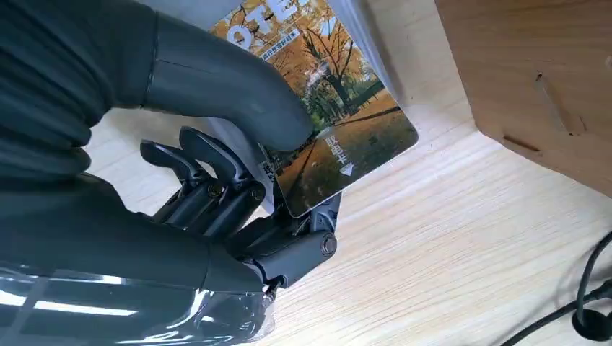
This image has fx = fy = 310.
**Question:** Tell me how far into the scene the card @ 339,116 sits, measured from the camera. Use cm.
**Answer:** 12.3

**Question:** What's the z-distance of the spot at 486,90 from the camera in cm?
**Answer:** 15.5

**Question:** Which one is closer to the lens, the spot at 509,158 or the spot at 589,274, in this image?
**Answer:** spot at 509,158

